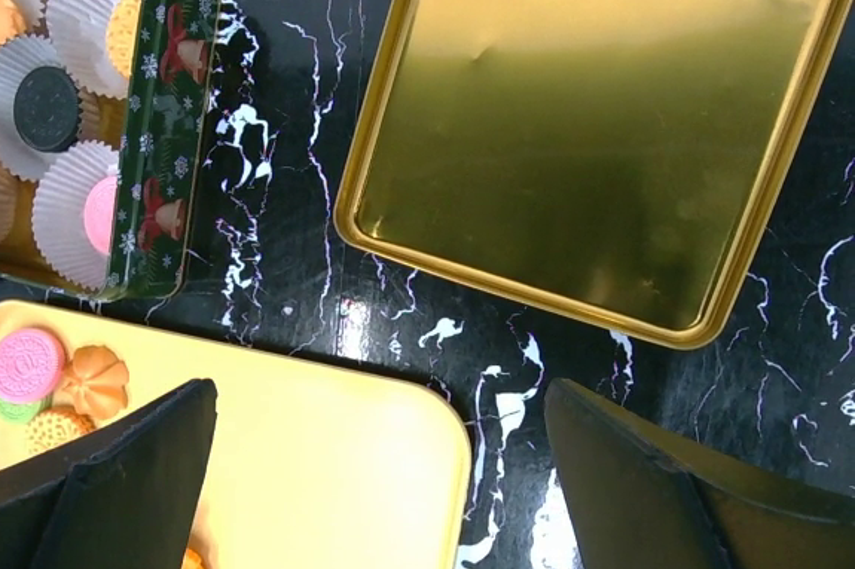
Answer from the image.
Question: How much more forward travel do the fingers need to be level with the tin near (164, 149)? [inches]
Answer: Around 6.5in

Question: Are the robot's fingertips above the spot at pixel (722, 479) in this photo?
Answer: Yes

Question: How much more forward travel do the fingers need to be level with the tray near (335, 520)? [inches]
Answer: Around 1.2in

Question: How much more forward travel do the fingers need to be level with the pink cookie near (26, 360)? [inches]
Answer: Around 4.6in

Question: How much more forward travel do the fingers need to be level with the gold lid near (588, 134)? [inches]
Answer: Around 5.6in

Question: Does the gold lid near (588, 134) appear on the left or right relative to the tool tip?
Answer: Right

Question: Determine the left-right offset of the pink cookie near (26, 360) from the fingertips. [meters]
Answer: 0.207m left

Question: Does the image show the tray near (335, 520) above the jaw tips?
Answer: No

